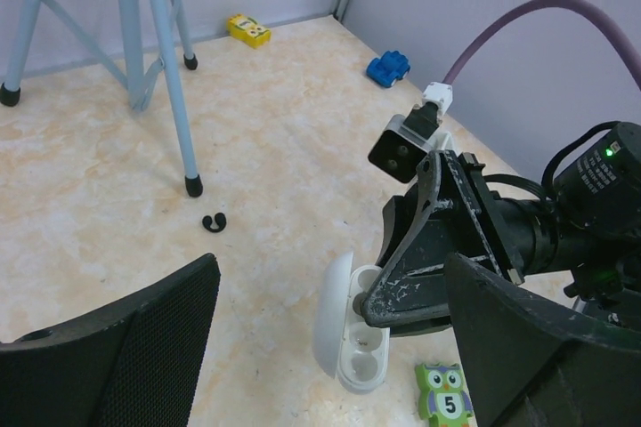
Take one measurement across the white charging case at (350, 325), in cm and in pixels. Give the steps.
True size ~ 6.7 cm
Endpoints: (350, 252), (350, 391)
Apparent size = 391 - 252 = 139 px
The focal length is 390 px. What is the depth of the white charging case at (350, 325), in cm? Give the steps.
Distance from the camera = focal length * true size / apparent size = 390 * 6.7 / 139 = 18.8 cm
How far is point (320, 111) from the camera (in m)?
0.636
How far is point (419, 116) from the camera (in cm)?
28.6
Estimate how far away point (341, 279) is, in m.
0.188
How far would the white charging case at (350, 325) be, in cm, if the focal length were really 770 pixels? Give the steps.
Distance from the camera = focal length * true size / apparent size = 770 * 6.7 / 139 = 37.1 cm
